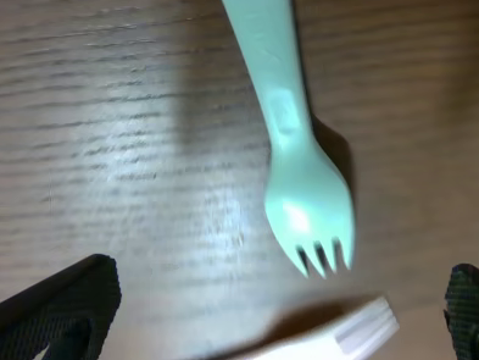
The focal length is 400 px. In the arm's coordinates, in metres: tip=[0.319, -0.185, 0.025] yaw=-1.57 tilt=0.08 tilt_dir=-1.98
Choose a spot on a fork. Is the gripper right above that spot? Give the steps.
Fork: at (308, 204)
Going straight down, the gripper lands at: (272, 219)
Offset right in the picture ≈ 0.011 m
Offset up in the picture ≈ 0.006 m
Picture right, in the arm's axes = (cos(yaw), sin(yaw)) = (cos(-1.57), sin(-1.57)) = (0.001, -1.000)
Picture up, in the arm's axes = (-sin(yaw), cos(yaw)) = (1.000, 0.001)
Move = offset right × picture right + offset up × picture up = 0.011 × (0.001, -1.000) + 0.006 × (1.000, 0.001) = (0.006, -0.011) m
Target = tip + move = (0.319, -0.185) + (0.006, -0.011) = (0.325, -0.196) m
Length of the move = √(0.006² + (-0.011)²) = 0.013 m
Lined up (within 0.02 m)? 0.013 < 0.02, so yes
